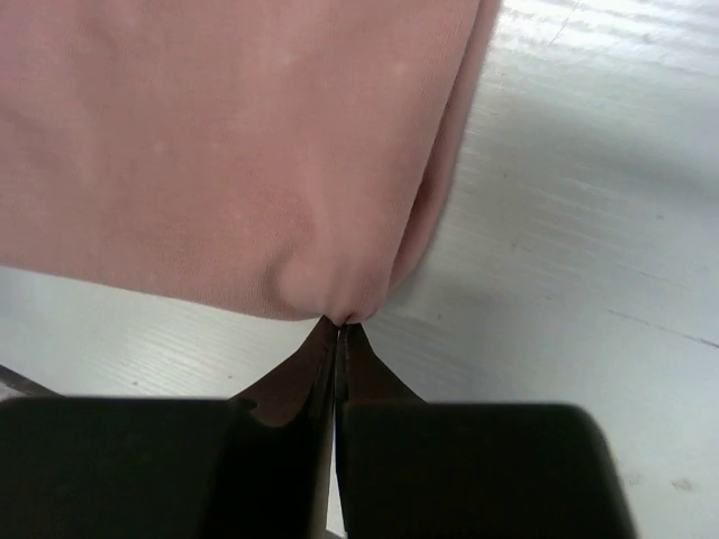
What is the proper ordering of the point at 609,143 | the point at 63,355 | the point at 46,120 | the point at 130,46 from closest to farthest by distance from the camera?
the point at 609,143
the point at 130,46
the point at 46,120
the point at 63,355

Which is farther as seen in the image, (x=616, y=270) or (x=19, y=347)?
(x=19, y=347)

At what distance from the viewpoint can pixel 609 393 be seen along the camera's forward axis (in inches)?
5.37

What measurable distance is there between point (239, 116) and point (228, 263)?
4.8 cm

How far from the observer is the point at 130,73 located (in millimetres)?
137

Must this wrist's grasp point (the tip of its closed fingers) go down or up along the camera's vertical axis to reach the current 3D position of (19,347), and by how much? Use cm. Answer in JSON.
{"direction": "down", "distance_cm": 2.2}

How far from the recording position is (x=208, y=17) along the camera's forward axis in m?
0.123

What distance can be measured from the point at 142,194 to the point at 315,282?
7.0 cm

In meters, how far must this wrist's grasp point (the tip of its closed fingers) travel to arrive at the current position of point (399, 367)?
0.028

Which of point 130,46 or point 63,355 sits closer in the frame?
point 130,46

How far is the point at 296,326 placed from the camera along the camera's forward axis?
0.166 metres

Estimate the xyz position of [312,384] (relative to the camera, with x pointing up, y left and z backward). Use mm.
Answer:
(-21, 9, -86)

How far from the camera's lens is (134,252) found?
16.2 cm

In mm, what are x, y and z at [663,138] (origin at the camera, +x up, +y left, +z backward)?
(34, -75, -107)

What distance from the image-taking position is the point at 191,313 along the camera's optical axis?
0.597 ft

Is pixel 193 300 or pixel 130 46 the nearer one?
pixel 130 46

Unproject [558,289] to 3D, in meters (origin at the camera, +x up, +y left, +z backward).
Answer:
(-0.004, -0.059, -0.129)

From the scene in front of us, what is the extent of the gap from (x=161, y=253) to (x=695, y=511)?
0.200 metres

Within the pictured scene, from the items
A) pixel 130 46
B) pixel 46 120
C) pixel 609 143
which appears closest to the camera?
pixel 609 143

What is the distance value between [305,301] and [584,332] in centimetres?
8.8

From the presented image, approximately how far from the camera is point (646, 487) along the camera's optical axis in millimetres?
145

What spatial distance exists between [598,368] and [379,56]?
0.365 feet

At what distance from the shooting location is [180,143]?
0.462 ft

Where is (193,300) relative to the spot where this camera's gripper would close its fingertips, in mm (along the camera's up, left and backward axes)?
(8, 55, -13)

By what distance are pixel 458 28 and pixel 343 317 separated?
0.085 m

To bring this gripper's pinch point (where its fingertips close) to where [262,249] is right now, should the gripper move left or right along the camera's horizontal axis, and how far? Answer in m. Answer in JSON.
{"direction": "left", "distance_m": 0.026}

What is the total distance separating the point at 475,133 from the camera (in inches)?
4.73
